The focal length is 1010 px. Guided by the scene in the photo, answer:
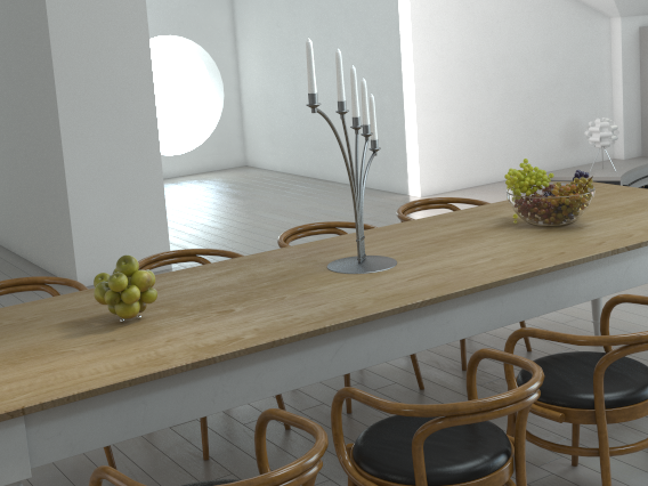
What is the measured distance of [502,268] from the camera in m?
3.62

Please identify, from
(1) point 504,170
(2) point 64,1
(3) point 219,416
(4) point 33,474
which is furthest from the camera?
(1) point 504,170

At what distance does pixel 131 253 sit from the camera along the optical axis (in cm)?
715

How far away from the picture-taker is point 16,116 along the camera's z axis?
754 cm

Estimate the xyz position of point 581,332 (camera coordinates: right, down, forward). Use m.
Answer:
(1.35, 0.47, 5.33)

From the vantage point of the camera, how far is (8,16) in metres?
7.28

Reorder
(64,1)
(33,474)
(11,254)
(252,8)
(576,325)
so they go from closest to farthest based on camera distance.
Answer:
(33,474) < (576,325) < (64,1) < (11,254) < (252,8)

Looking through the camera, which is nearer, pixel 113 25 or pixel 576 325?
pixel 576 325

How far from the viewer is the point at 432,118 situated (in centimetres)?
927

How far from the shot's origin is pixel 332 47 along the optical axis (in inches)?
397

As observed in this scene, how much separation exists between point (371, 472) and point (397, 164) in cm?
681

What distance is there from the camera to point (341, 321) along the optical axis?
3.15 metres

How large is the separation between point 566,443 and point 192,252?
1810mm

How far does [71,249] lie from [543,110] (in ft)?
16.9

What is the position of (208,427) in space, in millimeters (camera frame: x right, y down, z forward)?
(-505, 800, 4467)

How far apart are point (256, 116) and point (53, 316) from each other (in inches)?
332

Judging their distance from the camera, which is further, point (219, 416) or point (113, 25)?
point (113, 25)

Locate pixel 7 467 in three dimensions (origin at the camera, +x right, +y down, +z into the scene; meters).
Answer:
(-0.82, 0.58, 2.66)

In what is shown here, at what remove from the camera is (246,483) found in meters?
2.28

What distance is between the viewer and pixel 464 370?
4912 mm

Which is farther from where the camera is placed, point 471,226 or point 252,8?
point 252,8

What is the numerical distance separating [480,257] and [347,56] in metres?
6.40

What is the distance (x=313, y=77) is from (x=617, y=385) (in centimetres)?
140
